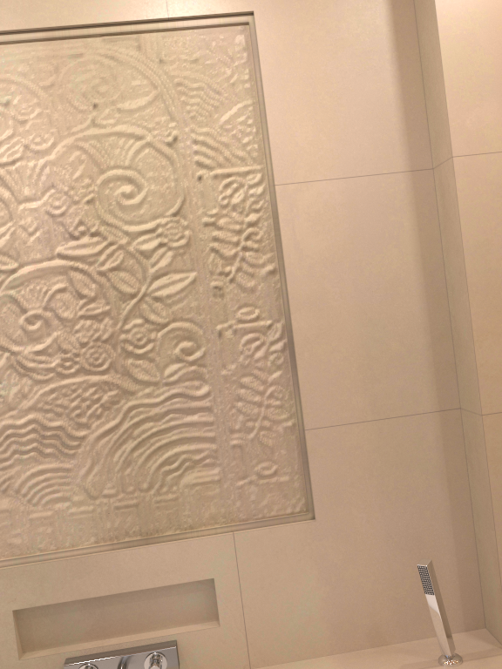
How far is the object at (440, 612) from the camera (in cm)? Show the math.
Endpoints: (420, 562), (452, 665)
Real size ~ 26.4 cm
Size in pixels = sqrt((452 - 420)**2 + (665 - 562)**2) = 108 px
Focal length ~ 770 px
Distance = focal length * real size / size in pixels = 770 * 26.4 / 108 = 188.2 cm
